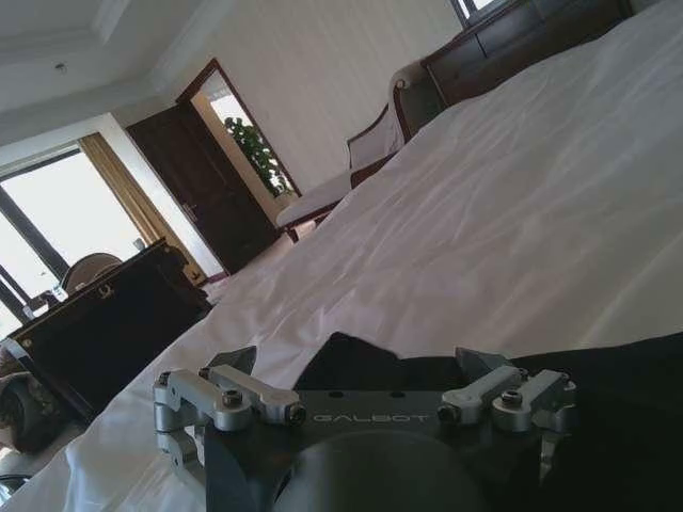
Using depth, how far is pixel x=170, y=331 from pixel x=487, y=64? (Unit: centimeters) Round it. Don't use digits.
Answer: Two hundred ninety-four centimetres
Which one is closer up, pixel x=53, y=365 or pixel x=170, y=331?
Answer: Pixel x=53, y=365
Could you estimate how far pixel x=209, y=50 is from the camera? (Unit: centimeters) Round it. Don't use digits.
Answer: Four hundred thirty-five centimetres
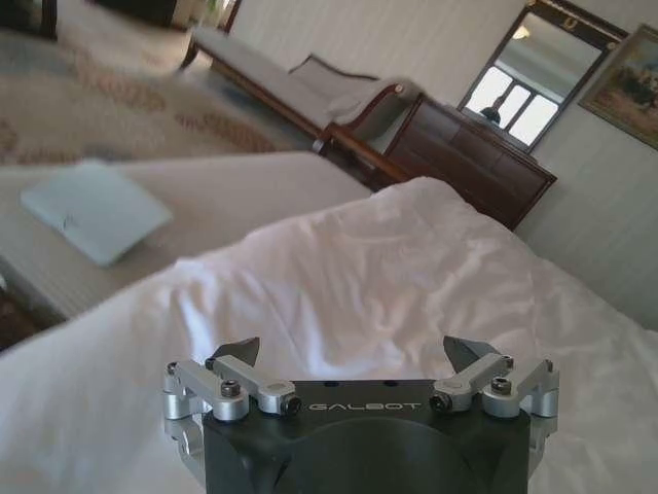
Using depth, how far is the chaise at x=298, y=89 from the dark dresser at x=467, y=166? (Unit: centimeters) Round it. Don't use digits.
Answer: One hundred fifty-three centimetres
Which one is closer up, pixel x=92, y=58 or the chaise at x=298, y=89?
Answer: Pixel x=92, y=58
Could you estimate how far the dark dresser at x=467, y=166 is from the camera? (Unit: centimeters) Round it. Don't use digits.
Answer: Three hundred four centimetres
